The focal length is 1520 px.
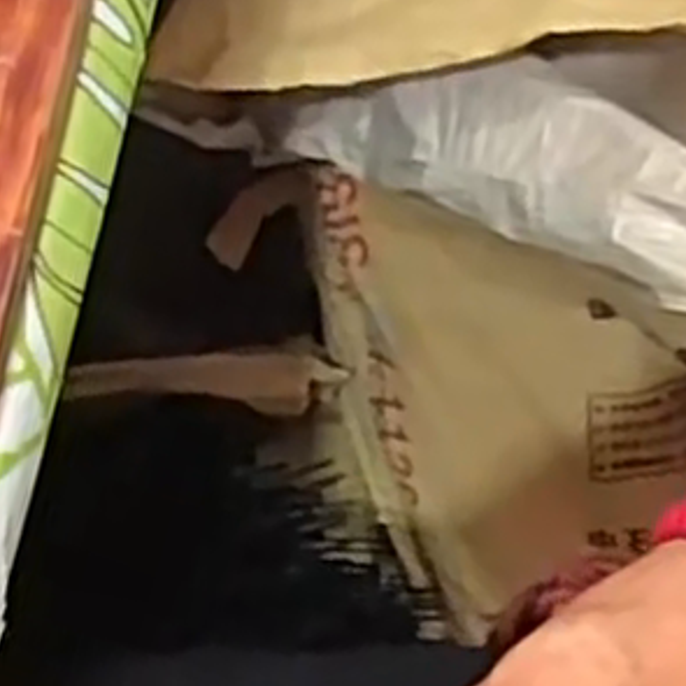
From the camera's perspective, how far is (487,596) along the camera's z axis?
1048 mm

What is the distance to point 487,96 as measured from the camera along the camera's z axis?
28.41 inches

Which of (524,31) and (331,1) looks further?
(331,1)

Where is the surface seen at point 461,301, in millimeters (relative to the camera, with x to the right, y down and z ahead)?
(74, -26, 970)

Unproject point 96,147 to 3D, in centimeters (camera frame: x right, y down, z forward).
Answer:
(-7.9, -6.3, 49.1)

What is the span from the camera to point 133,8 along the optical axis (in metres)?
0.52

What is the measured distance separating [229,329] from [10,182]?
786 millimetres

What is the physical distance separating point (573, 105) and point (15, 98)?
30.6cm

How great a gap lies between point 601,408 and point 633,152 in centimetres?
35.6

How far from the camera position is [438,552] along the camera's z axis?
3.458 feet

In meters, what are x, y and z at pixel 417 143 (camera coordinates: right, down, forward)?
(0.036, -0.097, 0.756)

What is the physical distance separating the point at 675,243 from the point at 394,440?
1.362ft

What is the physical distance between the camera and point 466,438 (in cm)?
99.2

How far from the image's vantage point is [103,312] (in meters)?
1.21

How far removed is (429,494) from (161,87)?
0.38m

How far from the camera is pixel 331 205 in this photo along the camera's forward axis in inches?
38.05

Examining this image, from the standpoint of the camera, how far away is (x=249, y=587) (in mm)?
1059

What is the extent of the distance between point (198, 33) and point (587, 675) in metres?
0.56

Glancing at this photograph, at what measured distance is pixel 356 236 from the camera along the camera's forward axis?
0.96 metres
